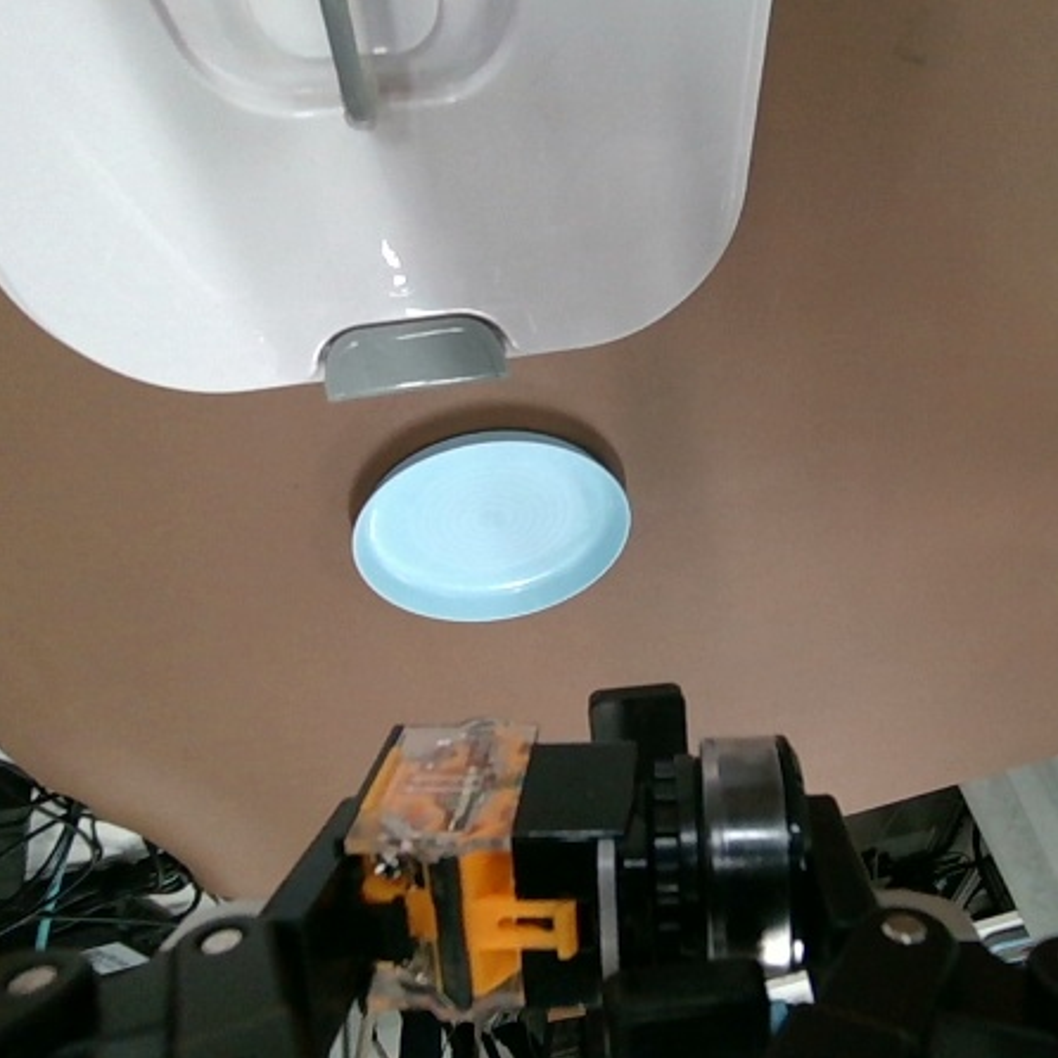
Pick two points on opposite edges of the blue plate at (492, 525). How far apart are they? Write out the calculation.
True size ≈ 18.3 cm
Opposite edges: (357, 526), (629, 526)
Size in the image = 629 - 357 = 272 px
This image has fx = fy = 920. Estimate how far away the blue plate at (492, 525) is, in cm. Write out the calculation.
Distance from the camera = focal length × true size / size in the image = 920 × 18.3 / 272 = 61.9 cm
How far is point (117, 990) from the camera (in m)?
0.11
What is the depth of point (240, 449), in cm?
53.6
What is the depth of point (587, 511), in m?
0.64
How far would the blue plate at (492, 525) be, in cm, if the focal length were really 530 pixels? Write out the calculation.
Distance from the camera = focal length × true size / size in the image = 530 × 18.3 / 272 = 35.7 cm
